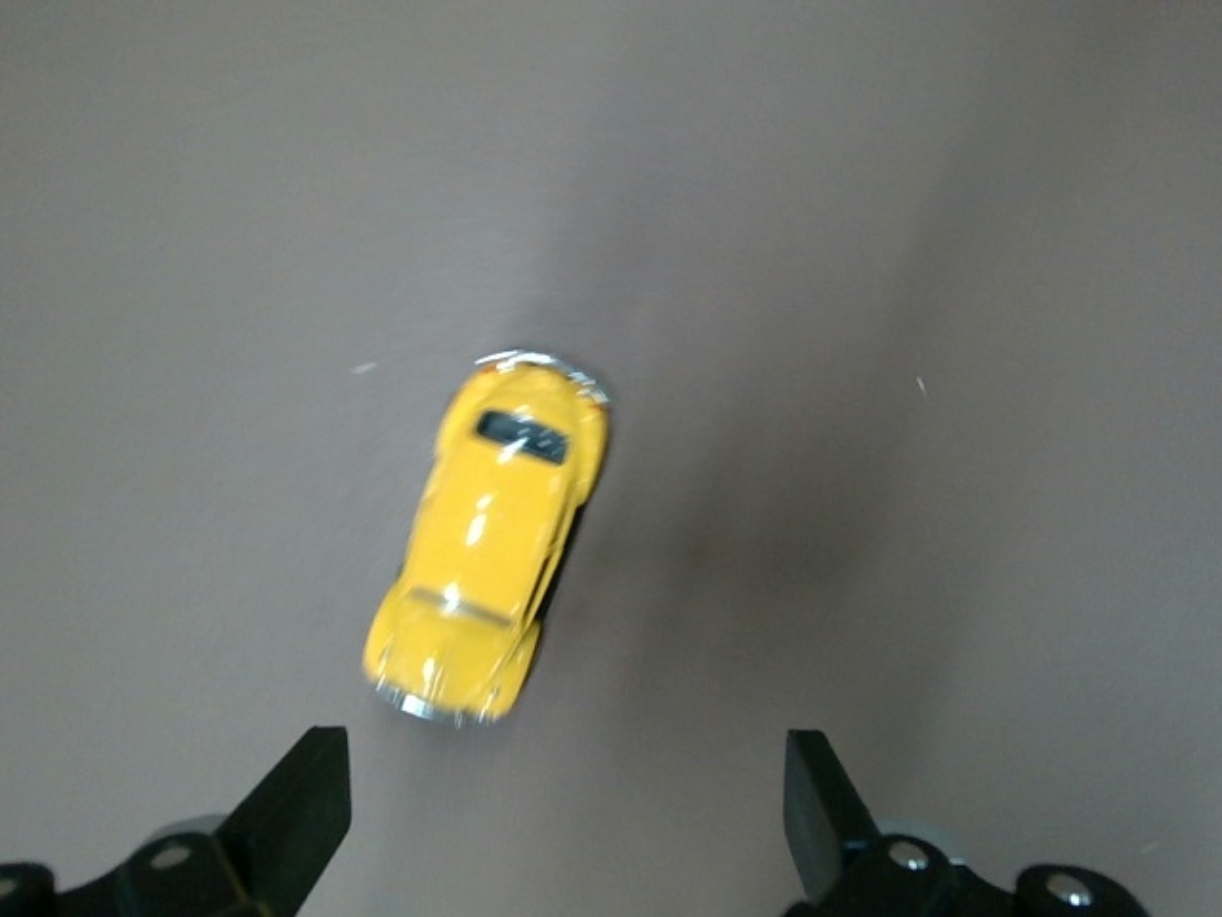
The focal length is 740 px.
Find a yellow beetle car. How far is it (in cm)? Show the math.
Location: (455, 629)
Edges: (426, 717), (552, 356)
Apparent span = √((552 − 426)² + (717 − 356)²) = 382 px
True span ≈ 11.1 cm
Distance = focal length × true span / apparent span = 740 × 11.1 / 382 = 21.5 cm
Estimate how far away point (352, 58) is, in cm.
21.8
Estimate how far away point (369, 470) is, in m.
0.23
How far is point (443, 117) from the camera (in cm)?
22.0
